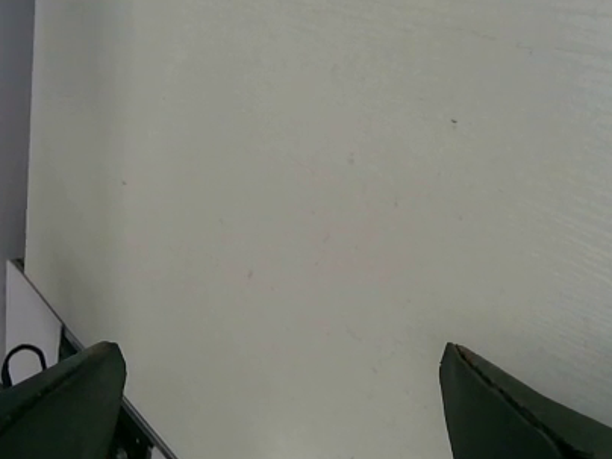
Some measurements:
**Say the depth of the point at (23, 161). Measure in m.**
0.786 m.

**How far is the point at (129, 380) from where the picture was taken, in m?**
0.575 m.

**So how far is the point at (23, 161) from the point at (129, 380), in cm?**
37.4 cm.

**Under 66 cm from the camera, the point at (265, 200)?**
Yes.

